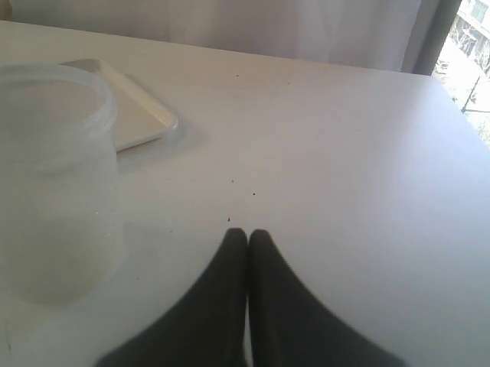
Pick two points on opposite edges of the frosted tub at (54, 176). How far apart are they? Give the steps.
Real span ≈ 14.2 cm
Edge pixels: (61, 66), (61, 304)
Span in pixels = 304 - 66 = 238 px
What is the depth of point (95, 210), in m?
0.206
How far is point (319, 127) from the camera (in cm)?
44.2
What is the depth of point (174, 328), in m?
0.068
